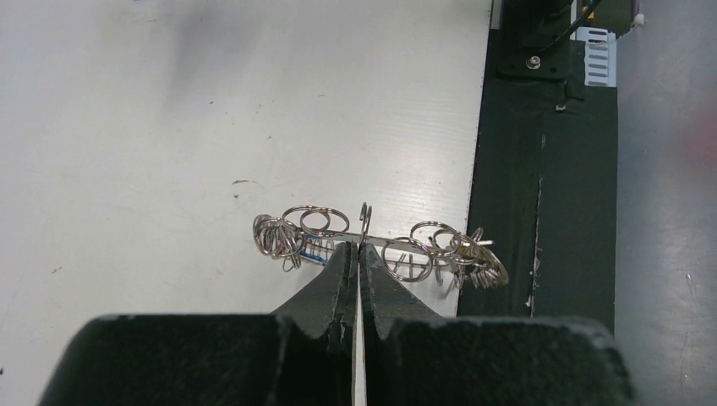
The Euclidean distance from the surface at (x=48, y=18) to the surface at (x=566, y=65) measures 0.65 m.
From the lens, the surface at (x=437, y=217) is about 0.35 m away.
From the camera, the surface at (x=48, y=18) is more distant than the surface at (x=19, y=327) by 0.12 m.
